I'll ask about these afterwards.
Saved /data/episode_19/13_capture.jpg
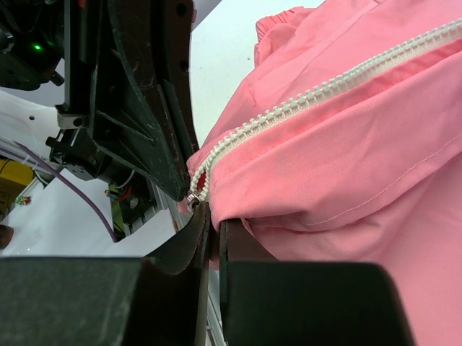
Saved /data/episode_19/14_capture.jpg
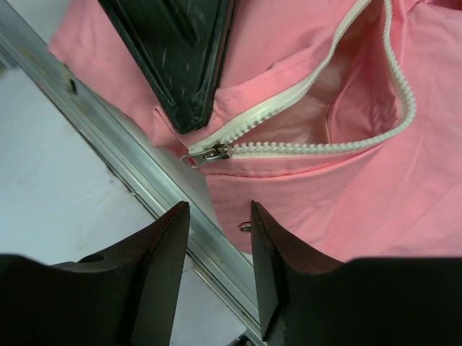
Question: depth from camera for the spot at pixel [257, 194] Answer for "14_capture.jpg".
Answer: I'd estimate 14.8 cm.

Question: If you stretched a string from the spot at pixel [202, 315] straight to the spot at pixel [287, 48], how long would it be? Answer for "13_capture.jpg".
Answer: 33.1 cm

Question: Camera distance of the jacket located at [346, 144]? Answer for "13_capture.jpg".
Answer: The camera is 15.5 cm from the jacket located at [346, 144].

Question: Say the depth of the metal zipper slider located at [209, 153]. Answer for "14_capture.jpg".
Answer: Around 12.6 cm.

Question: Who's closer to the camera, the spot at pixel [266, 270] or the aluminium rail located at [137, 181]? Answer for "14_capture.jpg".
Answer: Closer: the spot at pixel [266, 270]

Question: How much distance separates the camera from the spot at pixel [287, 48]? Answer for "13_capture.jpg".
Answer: Roughly 33.4 cm.

